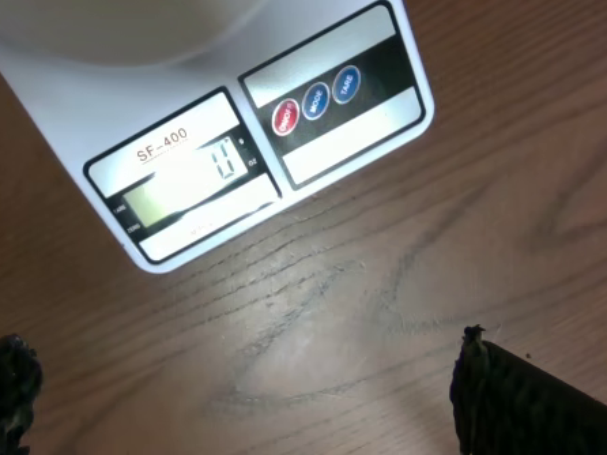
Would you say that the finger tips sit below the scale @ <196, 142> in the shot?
yes

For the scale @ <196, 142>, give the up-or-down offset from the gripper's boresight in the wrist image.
up by 17 mm

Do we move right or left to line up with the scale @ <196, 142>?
left

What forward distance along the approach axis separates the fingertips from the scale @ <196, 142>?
approx. 106 mm

